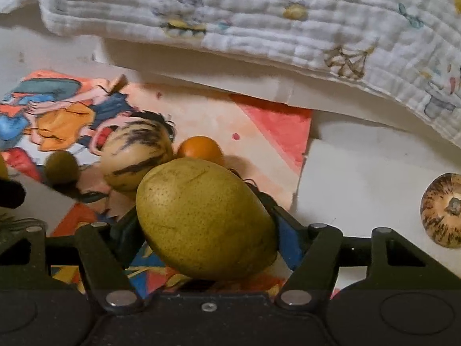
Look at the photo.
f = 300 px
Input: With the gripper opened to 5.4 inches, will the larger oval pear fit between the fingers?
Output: Yes.
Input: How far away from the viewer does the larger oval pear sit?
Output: 4.2 inches.
